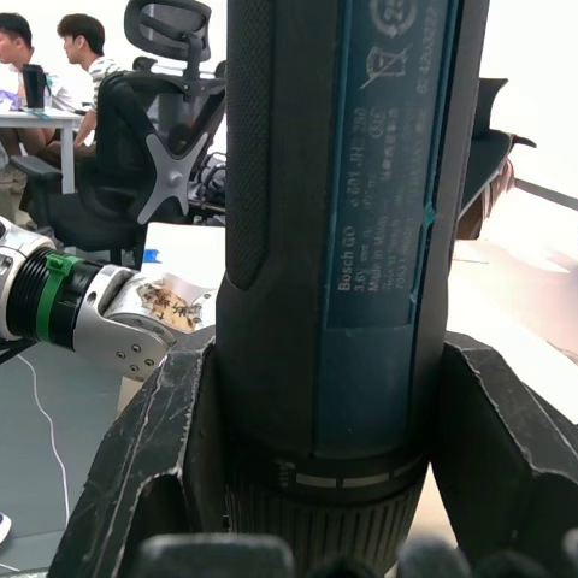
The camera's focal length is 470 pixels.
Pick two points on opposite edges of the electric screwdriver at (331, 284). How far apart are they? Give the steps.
True size ≈ 3.2 cm
Edges: (225, 280), (447, 289)
Size in the image = √((447 − 225)² + (289 − 280)²) = 222 px
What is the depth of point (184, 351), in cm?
7.6
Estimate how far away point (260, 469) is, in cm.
7.4
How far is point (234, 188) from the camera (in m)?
0.065
